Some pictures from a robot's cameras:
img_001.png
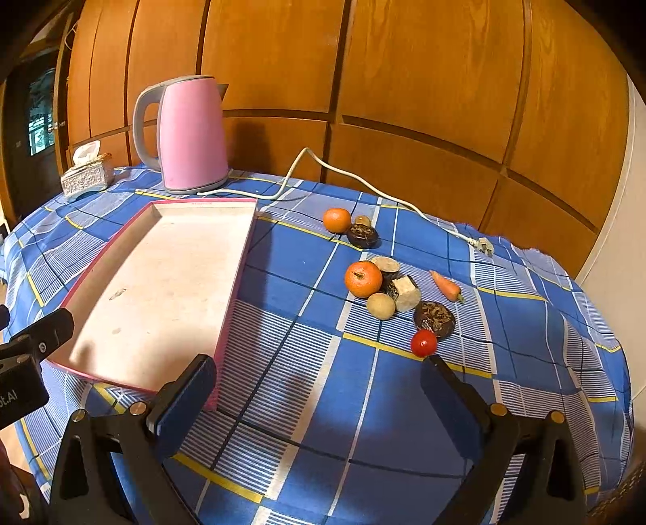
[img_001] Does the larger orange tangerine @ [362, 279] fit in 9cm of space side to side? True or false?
true
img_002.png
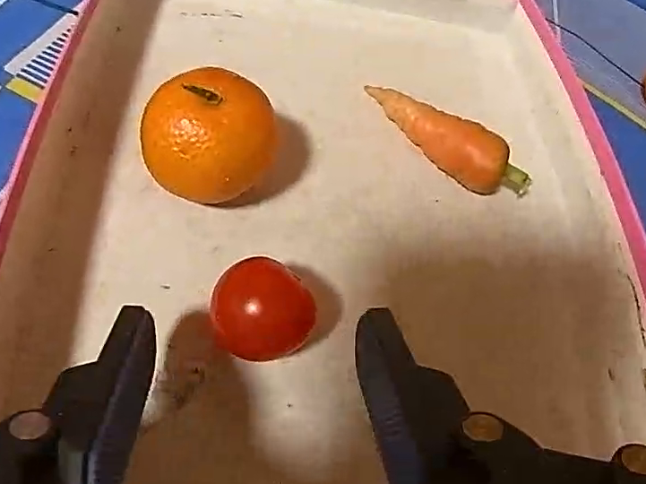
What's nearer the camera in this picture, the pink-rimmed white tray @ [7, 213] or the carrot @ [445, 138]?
the pink-rimmed white tray
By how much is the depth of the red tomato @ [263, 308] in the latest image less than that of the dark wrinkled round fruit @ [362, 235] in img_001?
21cm
